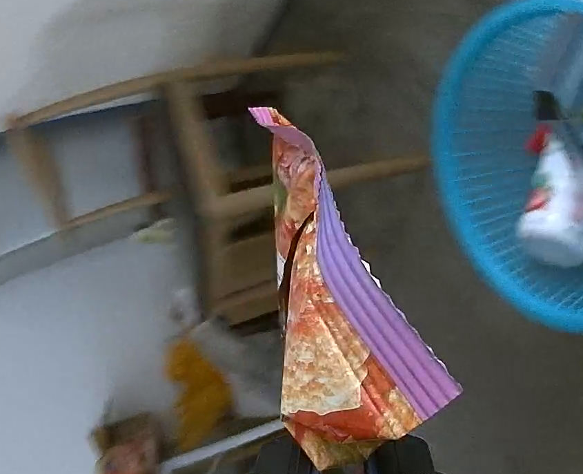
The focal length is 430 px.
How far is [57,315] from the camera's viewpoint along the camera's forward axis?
77.62 inches

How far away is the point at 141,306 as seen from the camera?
210.7 centimetres

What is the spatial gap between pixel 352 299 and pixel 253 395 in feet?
5.68

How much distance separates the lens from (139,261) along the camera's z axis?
7.014 ft

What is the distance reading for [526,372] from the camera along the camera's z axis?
58.1 cm

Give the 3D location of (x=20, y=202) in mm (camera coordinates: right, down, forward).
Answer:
(-1087, -179, 1442)

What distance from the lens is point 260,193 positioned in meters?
0.65

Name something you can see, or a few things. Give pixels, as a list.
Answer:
- blue plastic basket [475,192]

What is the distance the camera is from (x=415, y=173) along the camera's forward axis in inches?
30.20

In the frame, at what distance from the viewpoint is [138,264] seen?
213.3cm

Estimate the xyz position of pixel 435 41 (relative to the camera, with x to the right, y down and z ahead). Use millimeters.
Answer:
(226, -335, 629)

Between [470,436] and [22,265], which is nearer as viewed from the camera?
[470,436]

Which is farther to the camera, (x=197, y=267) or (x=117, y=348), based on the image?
(x=117, y=348)

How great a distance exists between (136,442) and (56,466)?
2.176ft

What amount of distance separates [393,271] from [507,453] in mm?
458

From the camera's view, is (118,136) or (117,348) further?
(117,348)

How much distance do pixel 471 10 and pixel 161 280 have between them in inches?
76.98

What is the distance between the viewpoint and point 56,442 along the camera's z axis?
1.86m
